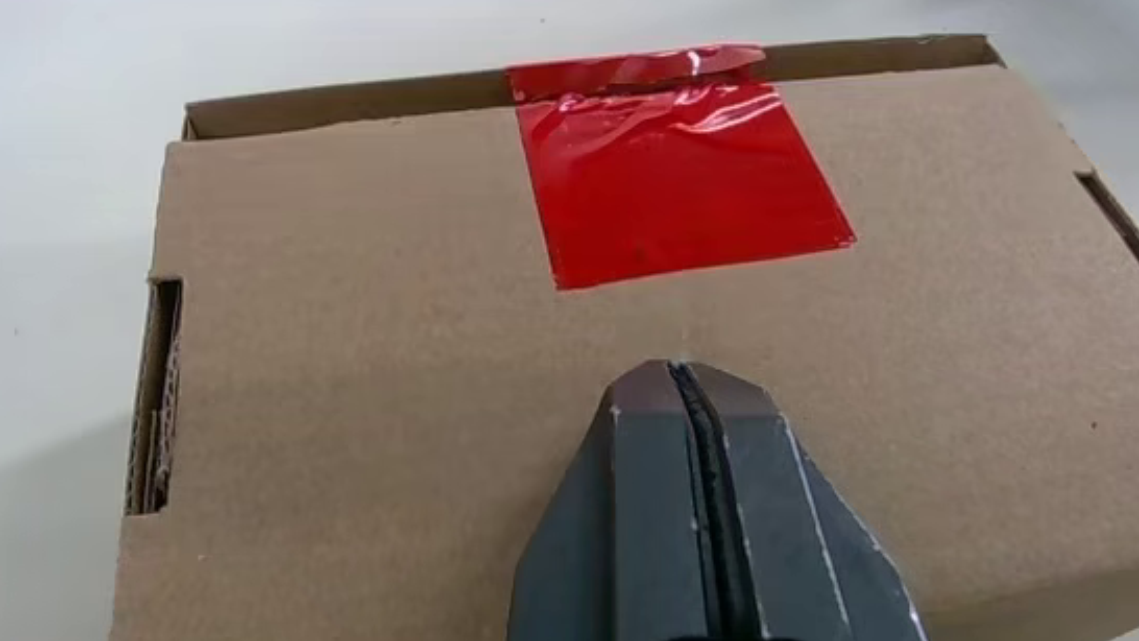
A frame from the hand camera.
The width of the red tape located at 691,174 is 4.4 cm.
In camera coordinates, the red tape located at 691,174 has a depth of 12.6 cm.
